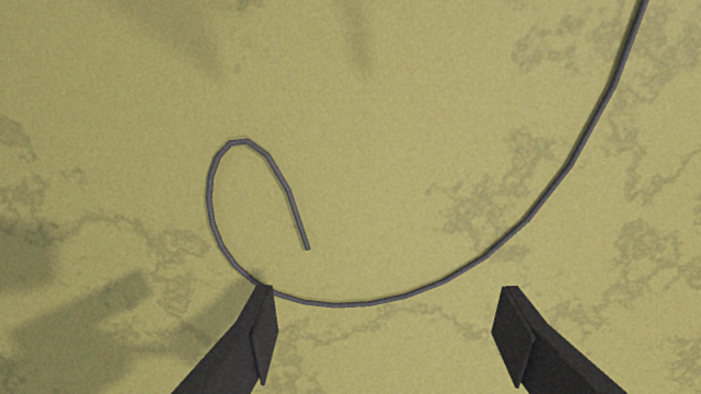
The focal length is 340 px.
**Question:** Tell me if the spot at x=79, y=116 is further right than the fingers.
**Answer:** no

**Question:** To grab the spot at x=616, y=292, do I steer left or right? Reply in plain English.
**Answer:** Right, no doubt.

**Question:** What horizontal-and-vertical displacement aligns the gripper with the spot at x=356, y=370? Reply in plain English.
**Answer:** 0.4 inches left and 6.6 inches down.

